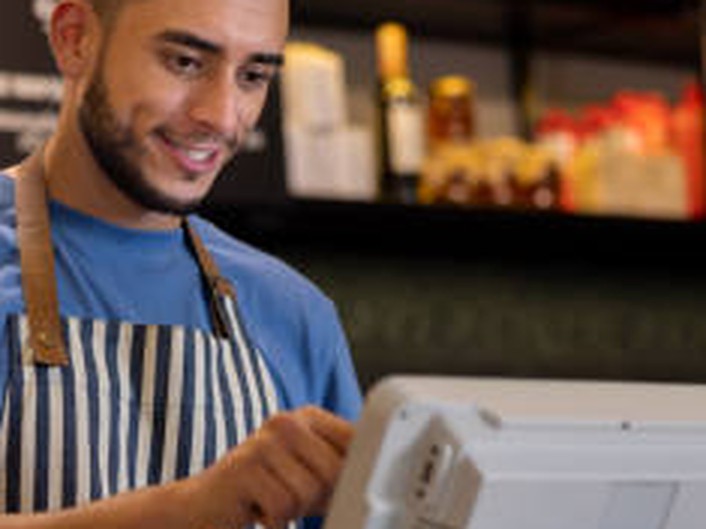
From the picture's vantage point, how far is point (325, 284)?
3.71 metres

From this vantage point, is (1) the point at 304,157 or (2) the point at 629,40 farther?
(2) the point at 629,40

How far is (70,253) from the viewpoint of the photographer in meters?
1.92

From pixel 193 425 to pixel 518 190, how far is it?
174cm

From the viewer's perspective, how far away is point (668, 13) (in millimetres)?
3764

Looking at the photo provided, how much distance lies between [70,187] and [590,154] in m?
1.85

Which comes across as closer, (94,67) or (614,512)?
(614,512)

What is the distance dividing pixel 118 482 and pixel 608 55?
2.44m

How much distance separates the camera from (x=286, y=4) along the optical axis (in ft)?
6.20

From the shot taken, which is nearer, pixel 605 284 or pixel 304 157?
pixel 304 157

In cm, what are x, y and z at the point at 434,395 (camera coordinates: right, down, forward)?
(5, 9, 129)

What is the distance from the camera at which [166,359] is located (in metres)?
1.90

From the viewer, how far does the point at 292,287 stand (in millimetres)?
2094

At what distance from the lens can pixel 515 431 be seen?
51.9 inches

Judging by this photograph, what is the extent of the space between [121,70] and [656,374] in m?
2.45

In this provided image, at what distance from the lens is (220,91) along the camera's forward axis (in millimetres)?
1834

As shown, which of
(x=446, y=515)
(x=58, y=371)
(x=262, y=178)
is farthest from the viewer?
(x=262, y=178)

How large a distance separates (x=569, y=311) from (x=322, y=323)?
1.97 metres

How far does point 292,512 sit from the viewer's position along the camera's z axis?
1374 mm

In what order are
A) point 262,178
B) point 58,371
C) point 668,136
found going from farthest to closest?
point 668,136 → point 262,178 → point 58,371

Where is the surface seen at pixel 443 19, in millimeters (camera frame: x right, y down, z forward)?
(169, -463, 3770)

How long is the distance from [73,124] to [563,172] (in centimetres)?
184

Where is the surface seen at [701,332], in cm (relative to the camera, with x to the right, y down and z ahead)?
(72, 14, 417)
